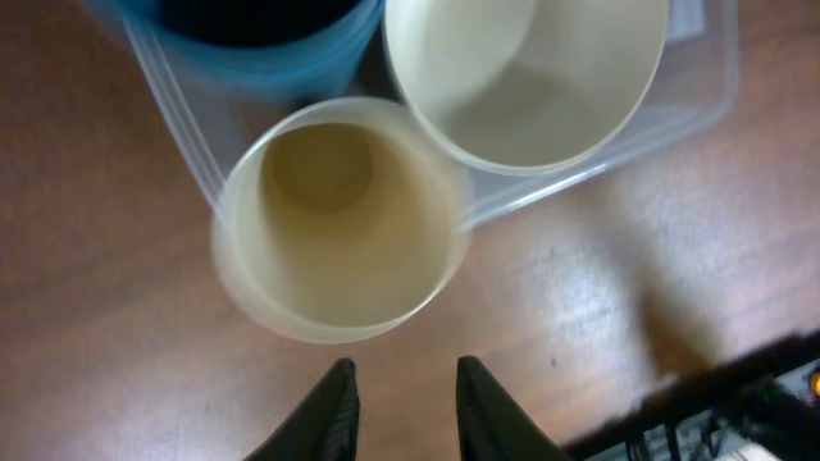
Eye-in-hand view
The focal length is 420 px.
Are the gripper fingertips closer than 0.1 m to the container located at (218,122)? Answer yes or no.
no
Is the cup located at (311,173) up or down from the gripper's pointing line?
down
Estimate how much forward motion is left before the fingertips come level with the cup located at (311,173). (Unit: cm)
~22.7 cm
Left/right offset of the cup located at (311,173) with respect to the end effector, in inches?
left by 2.9 in
